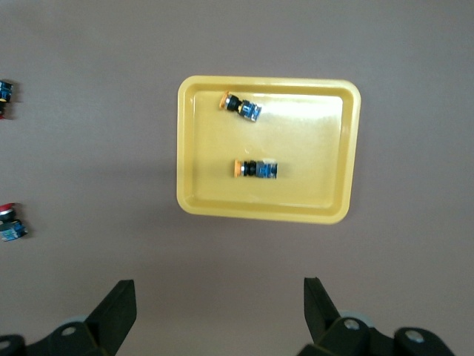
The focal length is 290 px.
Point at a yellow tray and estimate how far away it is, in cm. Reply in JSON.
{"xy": [305, 129], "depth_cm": 54.9}
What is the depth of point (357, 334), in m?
0.098
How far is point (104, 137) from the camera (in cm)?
59.2
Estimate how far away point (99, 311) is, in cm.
11.7
